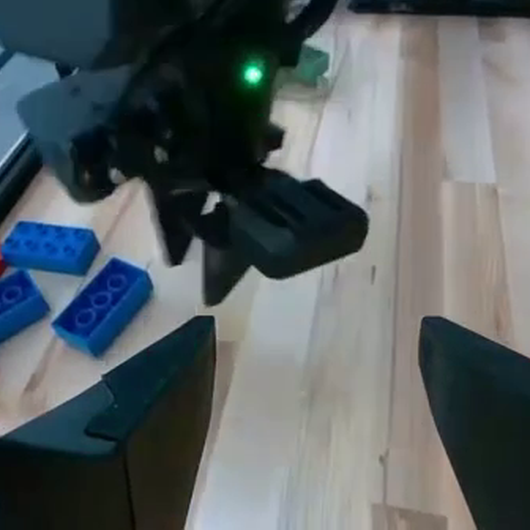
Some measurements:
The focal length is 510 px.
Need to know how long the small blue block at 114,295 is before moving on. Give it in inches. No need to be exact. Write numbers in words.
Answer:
three inches
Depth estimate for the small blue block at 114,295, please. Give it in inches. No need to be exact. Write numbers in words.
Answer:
fourteen inches
